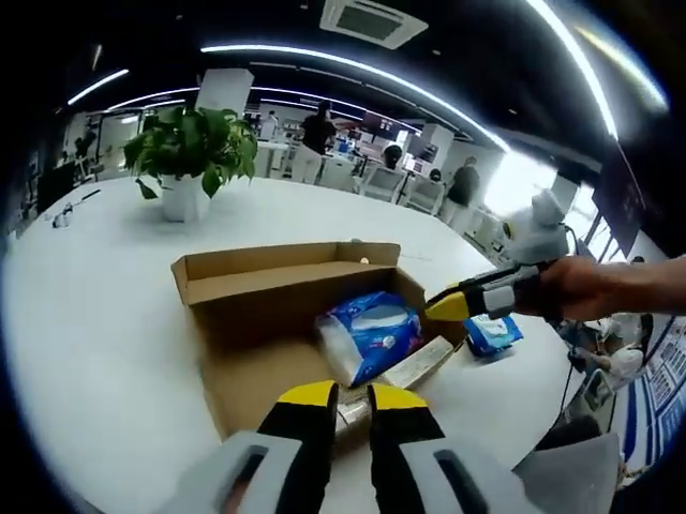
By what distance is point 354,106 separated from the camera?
469.2cm

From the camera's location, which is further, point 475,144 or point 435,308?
point 475,144

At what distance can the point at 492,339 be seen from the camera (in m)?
0.345

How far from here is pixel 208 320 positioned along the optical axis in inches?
7.38

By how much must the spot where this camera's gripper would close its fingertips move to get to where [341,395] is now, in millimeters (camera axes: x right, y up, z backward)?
(-11, -81, -108)

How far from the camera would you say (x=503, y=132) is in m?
3.007

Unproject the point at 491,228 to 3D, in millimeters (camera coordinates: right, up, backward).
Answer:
(2783, 1028, -3875)

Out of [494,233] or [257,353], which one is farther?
[494,233]

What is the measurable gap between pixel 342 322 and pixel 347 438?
0.451 feet

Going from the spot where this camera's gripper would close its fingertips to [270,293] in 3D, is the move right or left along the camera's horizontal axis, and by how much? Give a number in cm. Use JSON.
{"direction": "left", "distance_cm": 8.4}

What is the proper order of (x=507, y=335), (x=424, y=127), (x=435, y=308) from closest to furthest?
(x=435, y=308) < (x=507, y=335) < (x=424, y=127)

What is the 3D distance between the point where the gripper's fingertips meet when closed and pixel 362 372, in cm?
13.1

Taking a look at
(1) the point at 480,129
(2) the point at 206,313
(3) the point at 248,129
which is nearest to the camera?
(2) the point at 206,313

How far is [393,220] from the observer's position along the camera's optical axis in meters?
0.891

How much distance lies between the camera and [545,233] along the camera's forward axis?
16.2 cm

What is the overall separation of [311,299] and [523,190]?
5.142 m

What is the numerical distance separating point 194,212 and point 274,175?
295.0 centimetres

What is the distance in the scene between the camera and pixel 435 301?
0.782 feet

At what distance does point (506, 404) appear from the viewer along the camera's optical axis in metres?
0.273

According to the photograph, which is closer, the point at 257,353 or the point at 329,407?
the point at 329,407

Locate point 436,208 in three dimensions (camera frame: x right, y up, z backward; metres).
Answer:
(1.277, 1.093, -3.185)

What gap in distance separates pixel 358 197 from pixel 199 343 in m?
0.976

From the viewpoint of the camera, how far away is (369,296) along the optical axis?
1.000 feet

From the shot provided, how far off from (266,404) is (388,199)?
2756 mm

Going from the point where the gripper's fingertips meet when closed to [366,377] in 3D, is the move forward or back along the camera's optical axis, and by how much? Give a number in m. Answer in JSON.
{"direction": "forward", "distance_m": 0.120}

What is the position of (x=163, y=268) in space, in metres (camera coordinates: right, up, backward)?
(-0.339, 0.020, -0.298)

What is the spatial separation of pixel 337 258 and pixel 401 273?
16.1 cm
